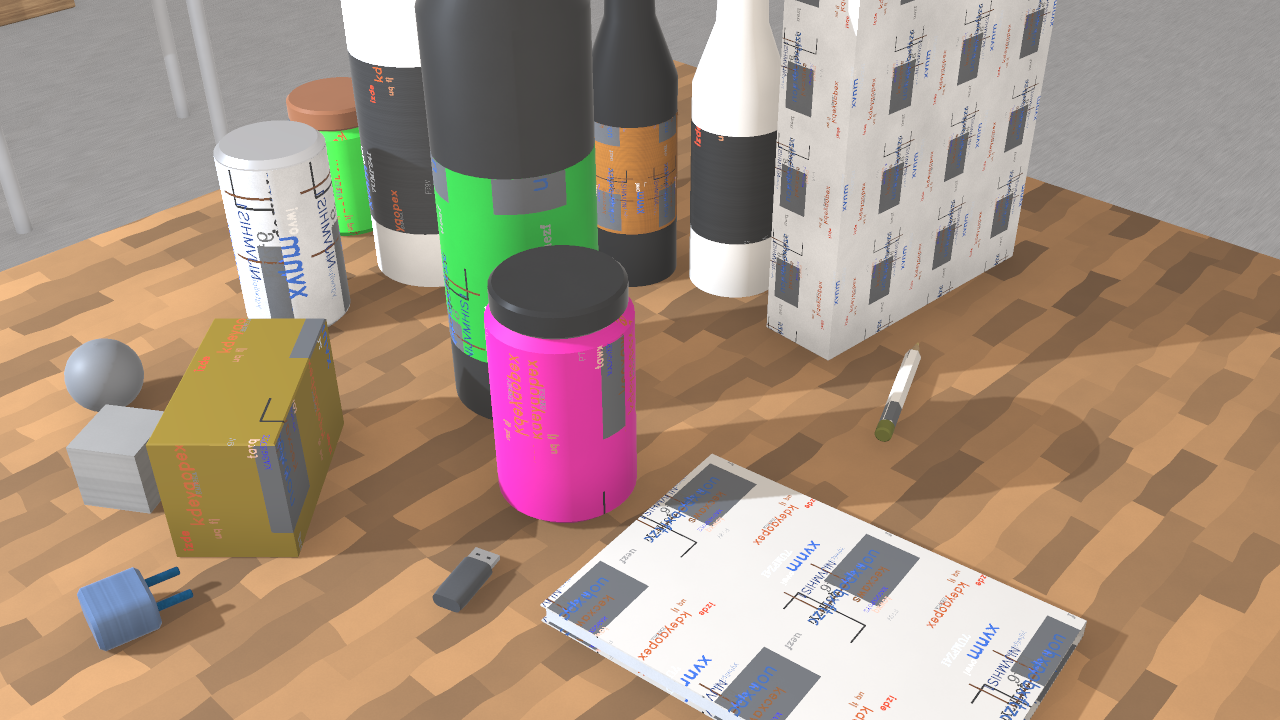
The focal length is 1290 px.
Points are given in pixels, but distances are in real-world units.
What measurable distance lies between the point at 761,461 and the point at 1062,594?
0.173m

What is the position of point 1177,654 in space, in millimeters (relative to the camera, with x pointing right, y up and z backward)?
(246, -135, -591)

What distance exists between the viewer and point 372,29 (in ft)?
2.541

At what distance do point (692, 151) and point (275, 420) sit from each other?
33.1 cm

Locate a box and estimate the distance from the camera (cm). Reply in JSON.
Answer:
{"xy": [248, 439], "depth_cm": 61.2}

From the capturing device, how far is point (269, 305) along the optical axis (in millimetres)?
805

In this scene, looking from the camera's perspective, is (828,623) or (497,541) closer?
(828,623)

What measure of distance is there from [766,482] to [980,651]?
0.485ft

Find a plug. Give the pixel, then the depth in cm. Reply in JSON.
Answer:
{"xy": [465, 580], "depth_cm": 62.3}

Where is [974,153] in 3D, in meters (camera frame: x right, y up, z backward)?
(0.209, 0.129, -0.805)

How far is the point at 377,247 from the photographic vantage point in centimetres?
88.0

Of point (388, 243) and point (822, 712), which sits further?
point (388, 243)

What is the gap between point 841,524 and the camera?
0.650 meters

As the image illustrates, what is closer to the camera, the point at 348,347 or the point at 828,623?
the point at 828,623

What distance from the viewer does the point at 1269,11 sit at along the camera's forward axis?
10.752 ft

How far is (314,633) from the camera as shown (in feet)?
1.990

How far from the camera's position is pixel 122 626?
592 mm

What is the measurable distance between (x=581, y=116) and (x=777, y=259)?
185 millimetres

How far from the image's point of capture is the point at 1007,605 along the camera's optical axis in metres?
0.602
